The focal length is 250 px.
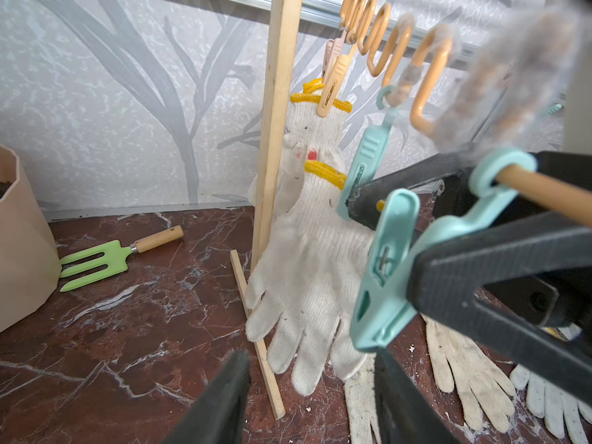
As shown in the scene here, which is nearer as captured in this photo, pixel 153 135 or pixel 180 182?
pixel 153 135

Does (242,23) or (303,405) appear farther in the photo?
(242,23)

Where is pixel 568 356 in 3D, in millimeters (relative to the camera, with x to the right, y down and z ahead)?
(72, 33, 61)

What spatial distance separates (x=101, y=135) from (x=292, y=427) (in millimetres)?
542

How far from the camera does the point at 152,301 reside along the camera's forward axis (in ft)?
1.40

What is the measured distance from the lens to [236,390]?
8.2 cm

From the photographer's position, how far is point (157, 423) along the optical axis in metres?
0.33

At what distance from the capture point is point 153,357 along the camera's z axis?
37.1 cm

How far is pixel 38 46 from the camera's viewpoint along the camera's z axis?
14.27 inches

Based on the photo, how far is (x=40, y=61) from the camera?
373 mm

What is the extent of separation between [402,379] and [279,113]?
0.17 metres

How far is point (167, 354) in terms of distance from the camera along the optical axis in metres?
0.38

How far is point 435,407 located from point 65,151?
747mm

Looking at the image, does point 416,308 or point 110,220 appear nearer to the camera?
point 416,308

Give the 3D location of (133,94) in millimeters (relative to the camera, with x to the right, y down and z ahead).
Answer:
(-271, -200, 434)

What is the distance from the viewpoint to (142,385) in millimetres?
347

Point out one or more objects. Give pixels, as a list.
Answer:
- orange hanger (591, 214)
- peach clip (331, 92)
- hanging glove (310, 261)
- teal clip (397, 215)

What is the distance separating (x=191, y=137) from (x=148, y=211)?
176 mm
